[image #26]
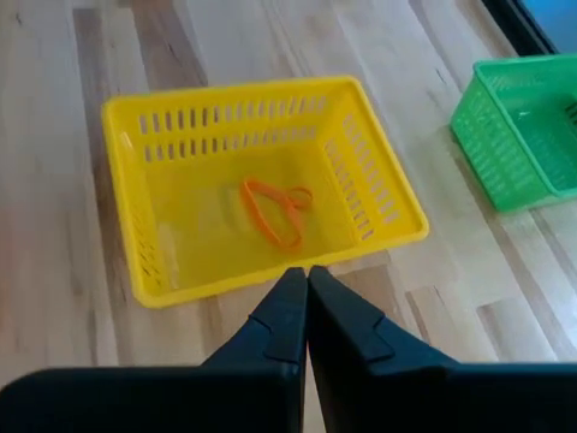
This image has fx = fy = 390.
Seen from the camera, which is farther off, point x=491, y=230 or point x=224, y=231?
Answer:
Out of point x=491, y=230 and point x=224, y=231, the one further from the camera is point x=491, y=230.
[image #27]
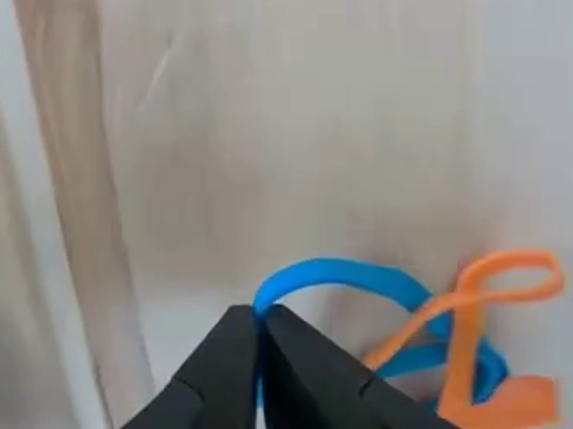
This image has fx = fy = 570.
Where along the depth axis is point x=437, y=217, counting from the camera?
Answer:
In camera coordinates, point x=437, y=217 has a depth of 13.3 cm.
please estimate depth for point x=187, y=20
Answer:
Point x=187, y=20 appears at a camera distance of 10.8 cm.
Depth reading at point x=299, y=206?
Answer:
Measured from the camera, point x=299, y=206 is 12.4 cm away.
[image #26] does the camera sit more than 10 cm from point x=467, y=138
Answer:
yes
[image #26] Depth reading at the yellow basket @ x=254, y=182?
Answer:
The yellow basket @ x=254, y=182 has a depth from the camera of 25.6 cm.
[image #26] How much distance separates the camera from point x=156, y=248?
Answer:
The camera's distance to point x=156, y=248 comes out to 22.5 cm.
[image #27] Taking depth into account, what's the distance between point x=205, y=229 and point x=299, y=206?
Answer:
Taking depth into account, point x=205, y=229 and point x=299, y=206 are 2.1 cm apart.
